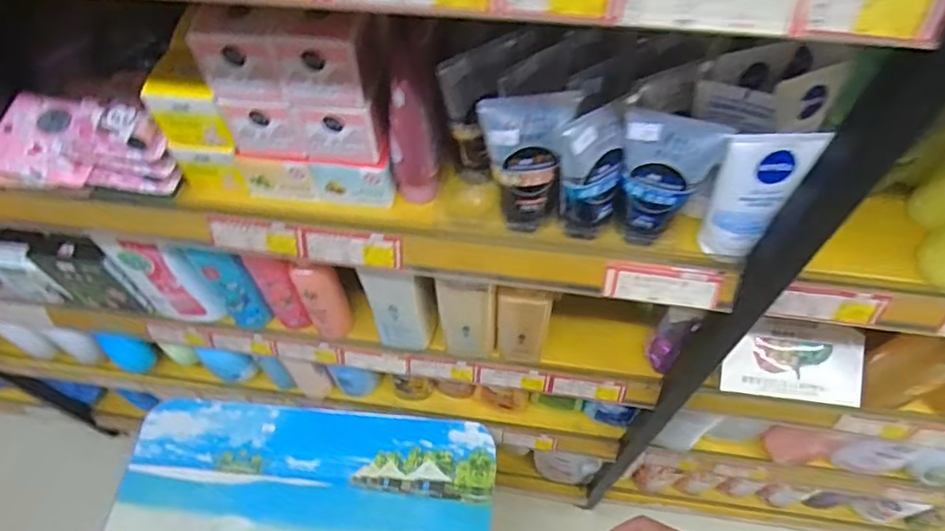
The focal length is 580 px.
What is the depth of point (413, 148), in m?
0.48
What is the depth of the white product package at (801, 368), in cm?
71.3
